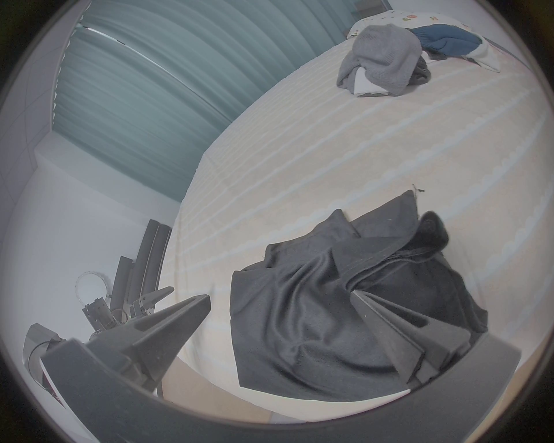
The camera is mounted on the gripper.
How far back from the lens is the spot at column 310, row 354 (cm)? 13
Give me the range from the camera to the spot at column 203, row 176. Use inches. 31
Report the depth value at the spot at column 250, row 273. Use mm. 216
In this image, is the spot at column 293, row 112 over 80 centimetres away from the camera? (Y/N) N
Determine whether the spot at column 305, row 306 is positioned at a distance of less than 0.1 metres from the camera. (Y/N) N
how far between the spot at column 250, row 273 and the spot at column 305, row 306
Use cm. 10
